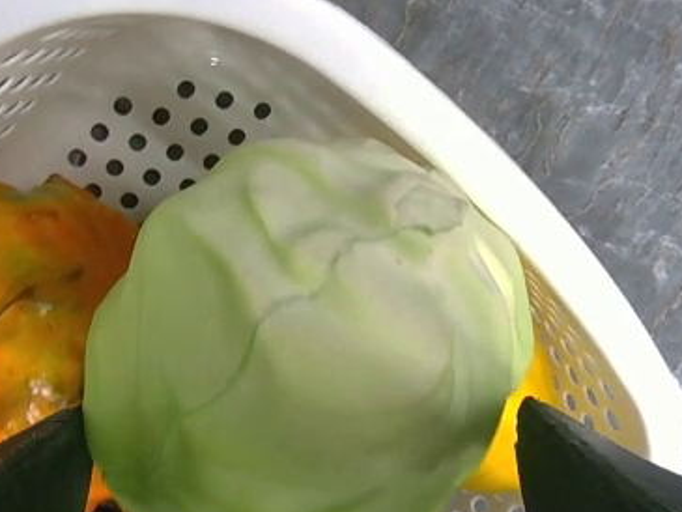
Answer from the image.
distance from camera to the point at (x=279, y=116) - 0.24m
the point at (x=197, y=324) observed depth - 0.12m
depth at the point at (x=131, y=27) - 0.21m
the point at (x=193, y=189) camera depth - 0.14m
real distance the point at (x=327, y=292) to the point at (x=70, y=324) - 0.08m
